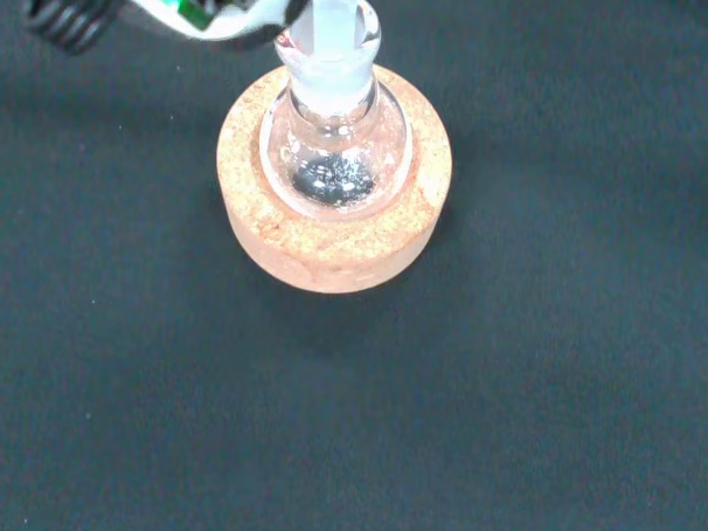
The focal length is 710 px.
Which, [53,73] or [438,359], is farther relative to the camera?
[53,73]

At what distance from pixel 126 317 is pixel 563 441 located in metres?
0.153

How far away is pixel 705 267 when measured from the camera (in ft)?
0.873

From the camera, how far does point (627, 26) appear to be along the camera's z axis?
304mm

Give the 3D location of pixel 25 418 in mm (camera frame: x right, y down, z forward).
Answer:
(-104, 48, 229)

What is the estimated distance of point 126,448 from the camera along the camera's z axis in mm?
228

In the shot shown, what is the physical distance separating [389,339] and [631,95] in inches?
5.72

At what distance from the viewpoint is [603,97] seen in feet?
0.953

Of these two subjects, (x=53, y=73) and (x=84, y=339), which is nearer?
(x=84, y=339)

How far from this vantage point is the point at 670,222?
0.891 ft

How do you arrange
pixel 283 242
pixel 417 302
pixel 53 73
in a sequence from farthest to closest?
pixel 53 73 → pixel 417 302 → pixel 283 242

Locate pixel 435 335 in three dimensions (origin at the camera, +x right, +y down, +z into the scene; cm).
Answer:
(2.8, 2.4, 24.9)

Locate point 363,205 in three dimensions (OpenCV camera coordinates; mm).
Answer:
(3, -20, 230)

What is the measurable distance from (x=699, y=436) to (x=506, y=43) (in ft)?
0.551

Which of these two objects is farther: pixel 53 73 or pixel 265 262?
pixel 53 73

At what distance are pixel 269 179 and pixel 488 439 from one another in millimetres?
112

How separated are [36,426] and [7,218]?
0.246 feet

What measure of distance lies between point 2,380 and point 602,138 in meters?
0.234

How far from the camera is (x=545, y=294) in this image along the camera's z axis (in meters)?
0.258

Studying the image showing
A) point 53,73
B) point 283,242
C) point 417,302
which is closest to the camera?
point 283,242

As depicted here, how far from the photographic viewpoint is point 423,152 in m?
0.240

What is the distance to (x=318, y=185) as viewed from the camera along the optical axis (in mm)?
228

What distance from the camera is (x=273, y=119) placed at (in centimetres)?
23.3
